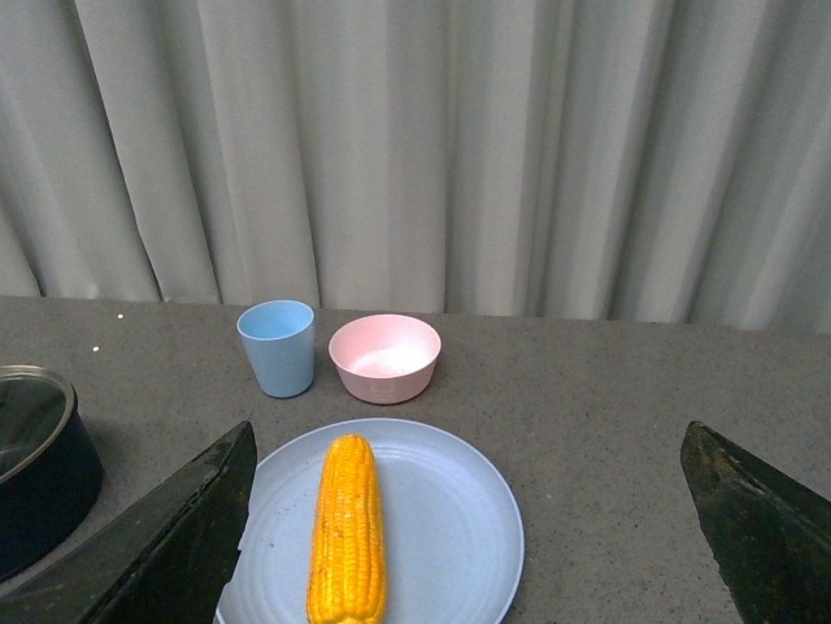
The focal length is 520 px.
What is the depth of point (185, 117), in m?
0.610
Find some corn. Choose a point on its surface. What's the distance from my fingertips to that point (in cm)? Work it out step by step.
Where the fingertips would meet: at (456, 434), depth ≈ 10.0 cm
Corn: at (347, 527), depth ≈ 35.0 cm
Forward = object depth - fingertip depth = 35.0 - 10.0 = 25.0 cm
Right of the fingertips ≈ -5.5 cm
Down from the fingertips ≈ 11.9 cm
Straight-line distance = √(forward² + right² + down²) = √(25.0² + (-5.5)² + 11.9²) = 28.2 cm
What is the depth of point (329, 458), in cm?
41.7
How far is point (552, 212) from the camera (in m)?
0.660
